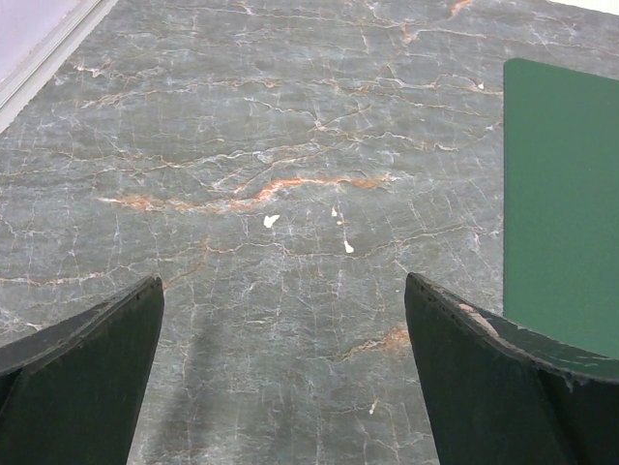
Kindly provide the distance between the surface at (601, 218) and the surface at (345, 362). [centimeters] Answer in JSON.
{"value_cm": 19.2}

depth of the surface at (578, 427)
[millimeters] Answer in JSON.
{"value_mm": 63}

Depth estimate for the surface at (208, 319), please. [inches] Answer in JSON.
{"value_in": 8.2}

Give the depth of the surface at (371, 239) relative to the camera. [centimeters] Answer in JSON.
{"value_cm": 24.4}

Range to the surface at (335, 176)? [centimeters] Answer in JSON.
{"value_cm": 26.6}

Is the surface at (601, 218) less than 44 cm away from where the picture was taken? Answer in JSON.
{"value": true}

